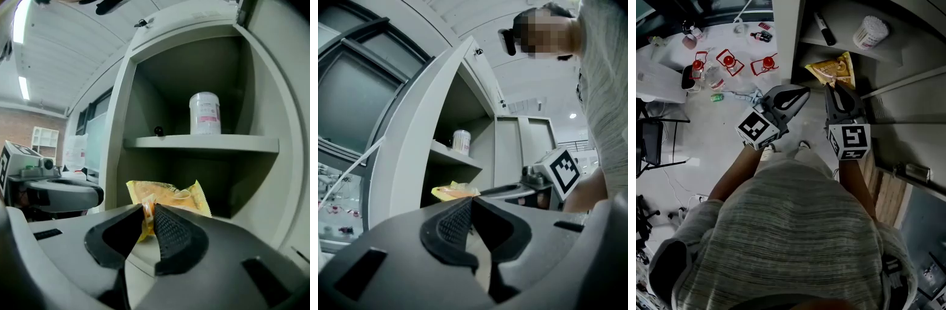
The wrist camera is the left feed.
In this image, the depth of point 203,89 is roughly 29.5 cm.
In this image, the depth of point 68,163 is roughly 86.6 cm.
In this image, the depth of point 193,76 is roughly 24.3 cm.
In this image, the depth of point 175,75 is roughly 25.1 cm.
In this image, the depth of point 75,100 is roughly 222.4 cm.
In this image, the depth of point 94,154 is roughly 185.2 cm.
